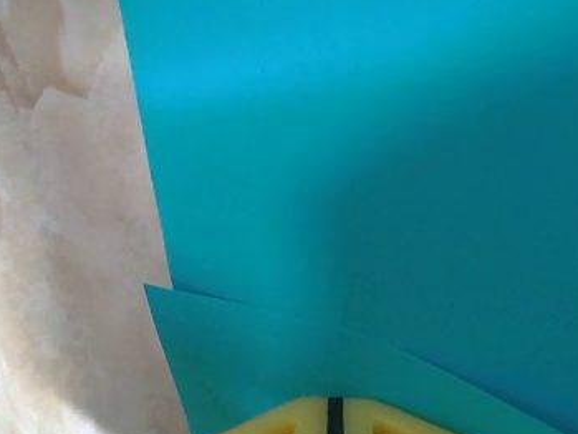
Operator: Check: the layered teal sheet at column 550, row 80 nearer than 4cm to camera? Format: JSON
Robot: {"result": false}
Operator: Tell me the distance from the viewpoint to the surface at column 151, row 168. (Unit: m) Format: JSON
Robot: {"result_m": 0.118}
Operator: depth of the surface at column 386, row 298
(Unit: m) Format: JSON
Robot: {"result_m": 0.084}
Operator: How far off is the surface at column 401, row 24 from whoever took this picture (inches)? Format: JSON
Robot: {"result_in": 2.8}
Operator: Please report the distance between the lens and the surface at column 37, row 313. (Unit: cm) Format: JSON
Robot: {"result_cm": 17.9}
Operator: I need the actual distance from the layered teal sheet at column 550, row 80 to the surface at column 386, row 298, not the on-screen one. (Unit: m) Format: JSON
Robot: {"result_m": 0.036}
